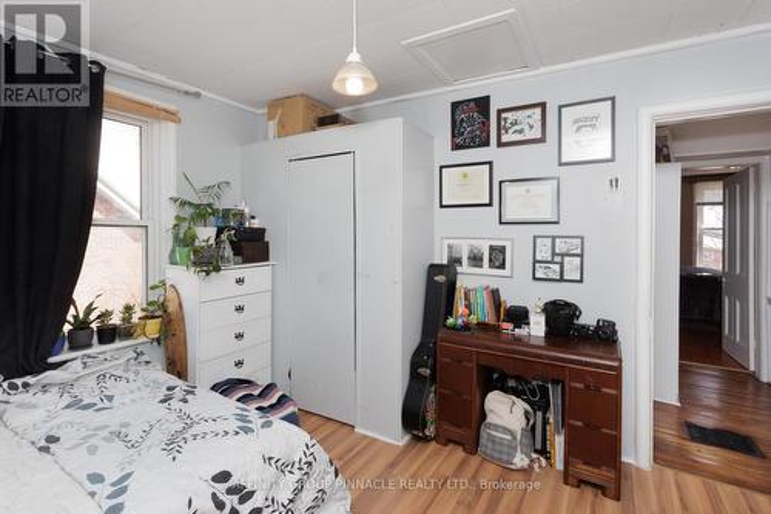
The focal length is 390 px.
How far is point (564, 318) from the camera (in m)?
2.34
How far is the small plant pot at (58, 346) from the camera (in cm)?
212.2
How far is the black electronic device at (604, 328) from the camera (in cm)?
227.0
